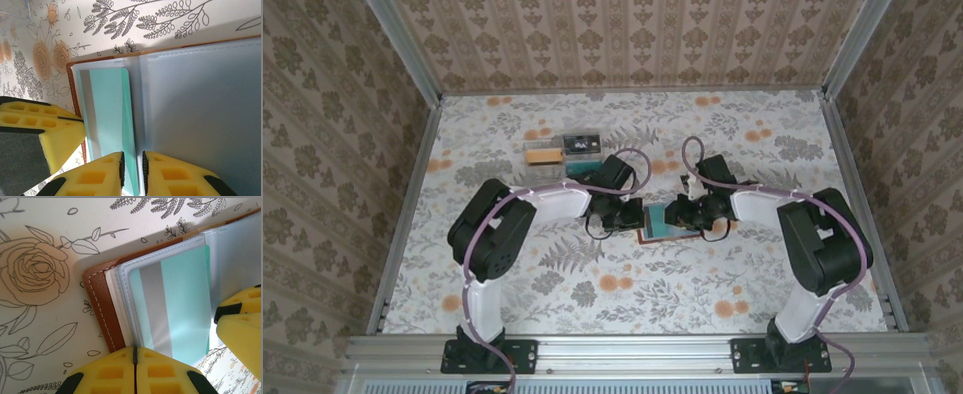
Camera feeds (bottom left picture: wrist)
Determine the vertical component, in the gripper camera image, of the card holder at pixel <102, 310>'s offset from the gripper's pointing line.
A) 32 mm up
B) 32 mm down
A
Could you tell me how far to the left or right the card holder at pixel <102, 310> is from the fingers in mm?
16 mm to the left.
